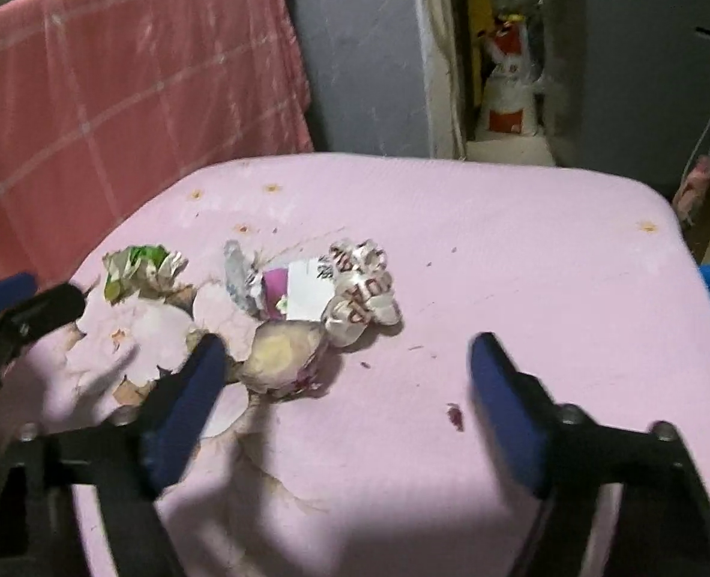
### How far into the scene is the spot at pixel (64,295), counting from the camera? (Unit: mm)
130 mm

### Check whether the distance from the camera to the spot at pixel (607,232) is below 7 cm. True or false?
false

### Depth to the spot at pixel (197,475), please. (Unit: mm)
122 mm

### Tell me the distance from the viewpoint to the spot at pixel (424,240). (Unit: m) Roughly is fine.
0.21 m

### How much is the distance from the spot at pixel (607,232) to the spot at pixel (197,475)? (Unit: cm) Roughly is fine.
24 cm

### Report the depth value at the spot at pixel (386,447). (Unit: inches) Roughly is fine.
5 in

